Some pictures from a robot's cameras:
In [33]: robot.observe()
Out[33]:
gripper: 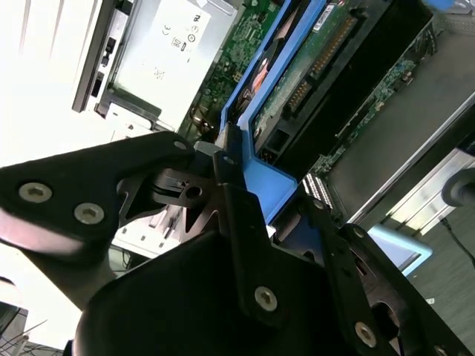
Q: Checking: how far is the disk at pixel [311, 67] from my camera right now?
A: The distance between the lens and the disk at pixel [311, 67] is 11.5 centimetres.
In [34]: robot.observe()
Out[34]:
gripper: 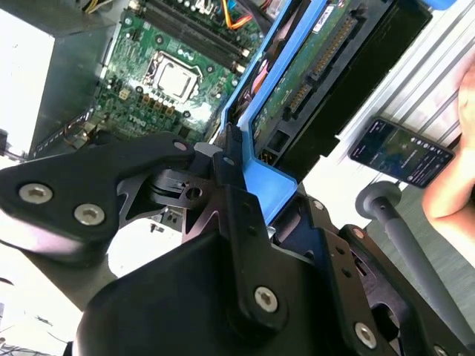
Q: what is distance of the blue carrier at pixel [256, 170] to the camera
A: The blue carrier at pixel [256, 170] appears at a camera distance of 12.5 centimetres.
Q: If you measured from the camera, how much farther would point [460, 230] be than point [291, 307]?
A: Point [460, 230] sits deeper in the scene than point [291, 307], by 51.8 centimetres.
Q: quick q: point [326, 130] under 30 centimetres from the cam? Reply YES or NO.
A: YES
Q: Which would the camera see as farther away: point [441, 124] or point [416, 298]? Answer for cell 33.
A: Of the two, point [441, 124] and point [416, 298], the farther is point [441, 124].
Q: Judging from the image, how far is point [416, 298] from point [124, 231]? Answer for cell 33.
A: Measured in 3D, the distance from point [416, 298] to point [124, 231] is 58.1 centimetres.
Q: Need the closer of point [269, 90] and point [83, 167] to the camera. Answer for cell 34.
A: Of point [269, 90] and point [83, 167], nearest the camera position is point [83, 167].
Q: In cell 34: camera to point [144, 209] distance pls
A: The distance from the camera to point [144, 209] is 10.2 centimetres.
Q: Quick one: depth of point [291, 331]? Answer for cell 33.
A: The depth of point [291, 331] is 6.6 centimetres.
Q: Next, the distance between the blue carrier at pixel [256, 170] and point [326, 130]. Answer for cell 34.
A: The blue carrier at pixel [256, 170] and point [326, 130] are 3.4 centimetres apart.
